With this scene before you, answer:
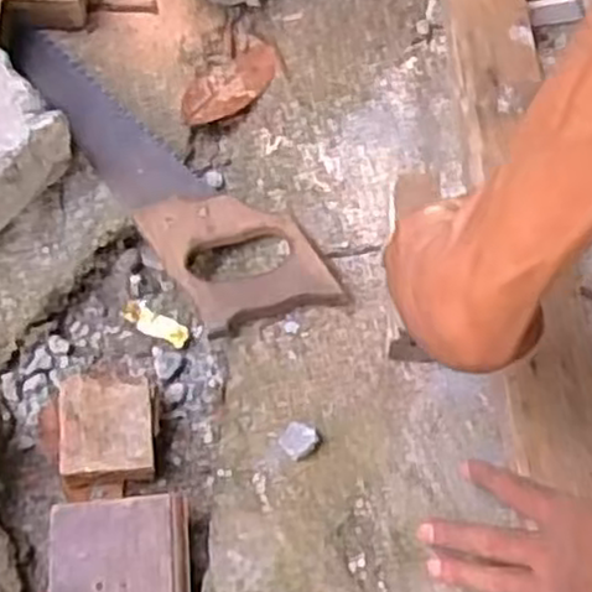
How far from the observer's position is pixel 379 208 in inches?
26.43

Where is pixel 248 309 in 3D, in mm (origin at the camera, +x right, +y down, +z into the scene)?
(-33, 9, 627)

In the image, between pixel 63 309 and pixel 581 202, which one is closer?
pixel 581 202

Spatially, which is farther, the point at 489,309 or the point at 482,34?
the point at 482,34

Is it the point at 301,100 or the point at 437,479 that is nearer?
the point at 437,479

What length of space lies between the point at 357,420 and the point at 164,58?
334 millimetres

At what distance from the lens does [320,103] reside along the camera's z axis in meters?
0.711

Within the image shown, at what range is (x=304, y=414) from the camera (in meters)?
0.616

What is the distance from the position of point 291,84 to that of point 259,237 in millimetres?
139

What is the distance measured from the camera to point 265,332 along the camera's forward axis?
0.639 meters

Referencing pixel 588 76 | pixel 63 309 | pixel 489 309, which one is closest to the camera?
pixel 588 76

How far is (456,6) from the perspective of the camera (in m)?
0.693

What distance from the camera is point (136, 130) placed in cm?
69.7

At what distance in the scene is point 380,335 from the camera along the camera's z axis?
636 mm

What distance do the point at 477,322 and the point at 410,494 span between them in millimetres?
260

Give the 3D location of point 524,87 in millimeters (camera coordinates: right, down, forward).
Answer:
(171, -156, 676)

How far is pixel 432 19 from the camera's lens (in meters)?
0.752

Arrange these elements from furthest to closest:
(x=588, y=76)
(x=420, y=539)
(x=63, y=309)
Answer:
(x=63, y=309)
(x=420, y=539)
(x=588, y=76)

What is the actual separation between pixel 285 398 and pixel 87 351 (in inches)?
6.24

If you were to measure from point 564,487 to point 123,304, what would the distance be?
339 mm

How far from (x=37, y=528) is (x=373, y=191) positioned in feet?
1.089

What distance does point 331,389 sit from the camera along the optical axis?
0.622 metres

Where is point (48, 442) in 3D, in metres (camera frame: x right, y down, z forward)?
(-0.170, 0.100, 0.636)
